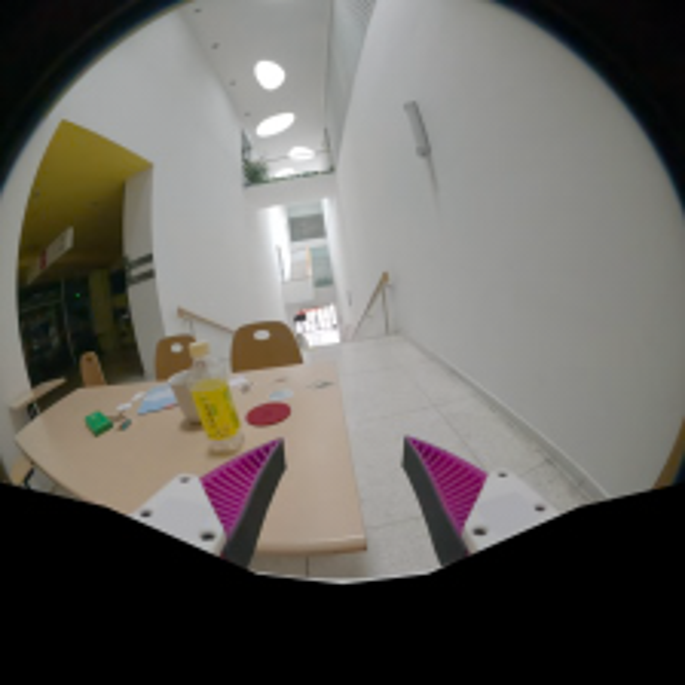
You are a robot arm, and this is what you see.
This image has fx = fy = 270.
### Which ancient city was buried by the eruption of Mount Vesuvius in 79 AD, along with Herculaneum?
The Roman city of Pompeii was buried by that eruption.

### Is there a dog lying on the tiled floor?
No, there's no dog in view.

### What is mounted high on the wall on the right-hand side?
It looks like a slim grey wall-mounted light fixture.

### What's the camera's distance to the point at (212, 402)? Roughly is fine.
approximately 1 foot

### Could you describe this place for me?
This is a bright indoor space with tall white walls, a pale tiled floor and round lights in the ceiling. A light wooden table with a few small items on it stands on the left with brown chairs around it, and handrails are visible further back. A dark area under a yellow ceiling opens up on the far left, and two gripper fingers reach in from the bottom.

